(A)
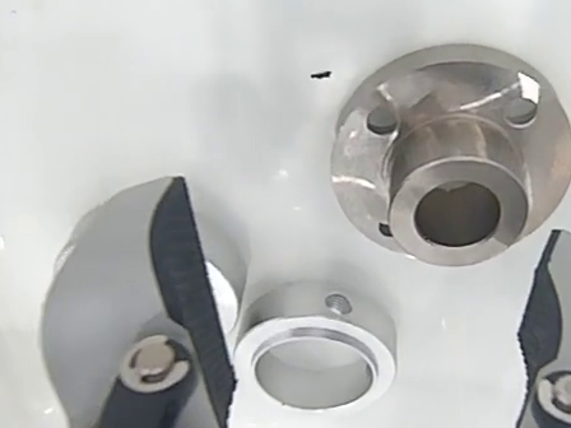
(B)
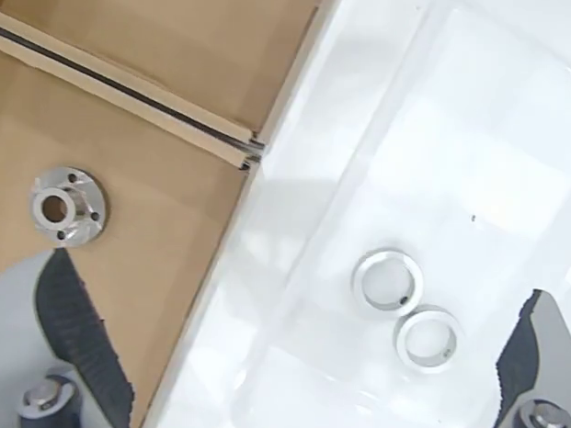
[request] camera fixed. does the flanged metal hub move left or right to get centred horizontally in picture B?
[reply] Right
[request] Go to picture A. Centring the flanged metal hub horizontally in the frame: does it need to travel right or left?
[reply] Left
